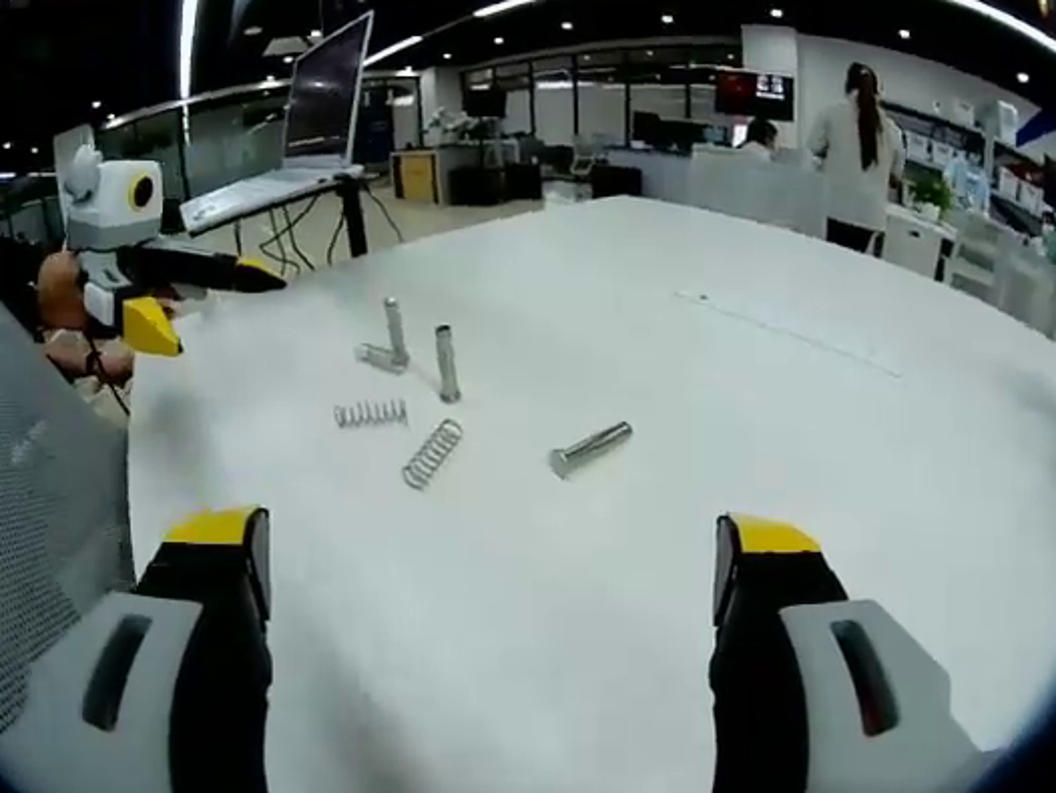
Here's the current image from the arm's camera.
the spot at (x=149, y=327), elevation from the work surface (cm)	12.3
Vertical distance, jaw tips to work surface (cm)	7.5
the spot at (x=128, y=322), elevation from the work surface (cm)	12.7
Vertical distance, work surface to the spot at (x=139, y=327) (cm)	12.4
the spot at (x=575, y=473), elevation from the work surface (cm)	0.0
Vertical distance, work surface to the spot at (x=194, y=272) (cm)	12.8
